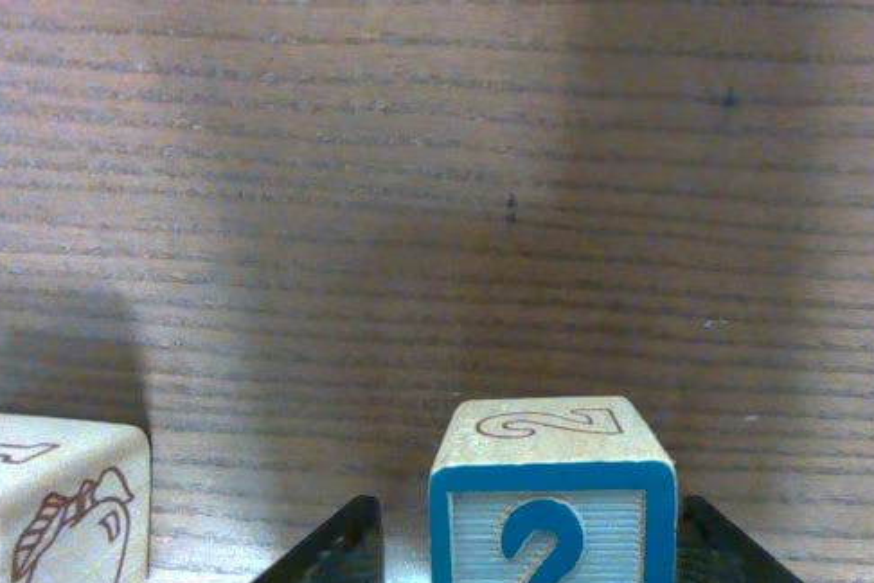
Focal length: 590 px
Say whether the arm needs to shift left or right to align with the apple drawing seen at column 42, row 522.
left
